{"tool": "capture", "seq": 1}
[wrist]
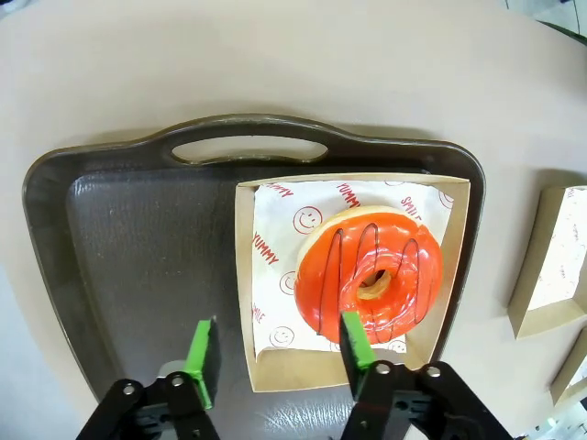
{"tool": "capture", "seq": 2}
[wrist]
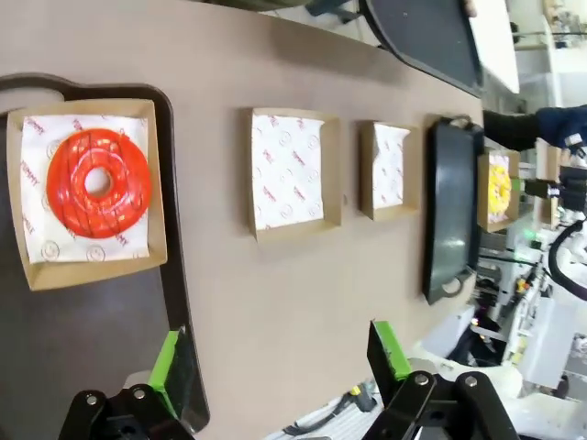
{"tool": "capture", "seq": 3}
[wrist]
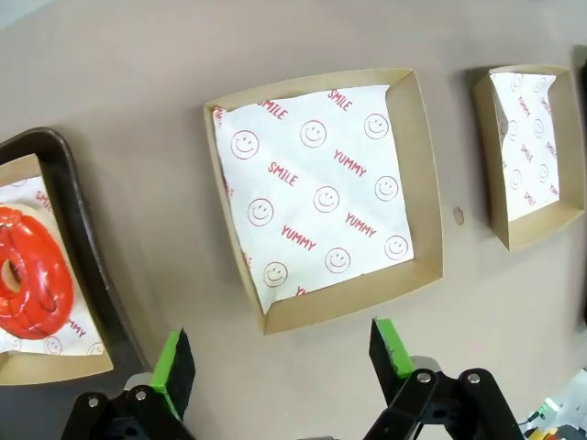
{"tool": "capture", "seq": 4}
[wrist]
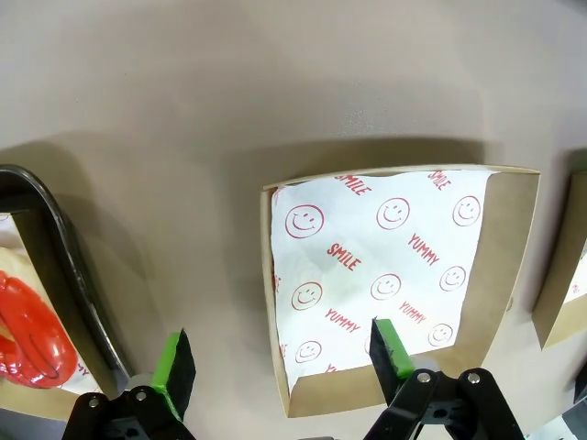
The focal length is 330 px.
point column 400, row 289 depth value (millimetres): 179
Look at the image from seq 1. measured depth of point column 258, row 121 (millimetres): 147
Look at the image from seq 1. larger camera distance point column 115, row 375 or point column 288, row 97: point column 115, row 375
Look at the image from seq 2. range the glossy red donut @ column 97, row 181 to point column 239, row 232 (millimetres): 173
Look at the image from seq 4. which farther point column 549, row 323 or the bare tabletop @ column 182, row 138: point column 549, row 323
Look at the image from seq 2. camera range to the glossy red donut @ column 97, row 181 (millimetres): 235
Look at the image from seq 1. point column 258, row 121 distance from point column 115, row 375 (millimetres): 242
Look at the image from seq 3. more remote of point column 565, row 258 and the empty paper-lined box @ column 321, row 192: point column 565, row 258
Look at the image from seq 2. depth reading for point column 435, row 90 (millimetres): 595
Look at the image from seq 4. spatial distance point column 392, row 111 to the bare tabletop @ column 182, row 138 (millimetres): 93
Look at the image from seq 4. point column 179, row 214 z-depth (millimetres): 148
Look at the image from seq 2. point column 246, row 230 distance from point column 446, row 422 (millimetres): 313
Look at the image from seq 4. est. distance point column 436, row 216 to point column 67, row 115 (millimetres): 187
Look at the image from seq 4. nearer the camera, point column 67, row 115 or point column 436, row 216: point column 67, row 115
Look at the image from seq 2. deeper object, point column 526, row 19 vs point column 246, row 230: point column 526, row 19
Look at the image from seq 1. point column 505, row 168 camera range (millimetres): 211
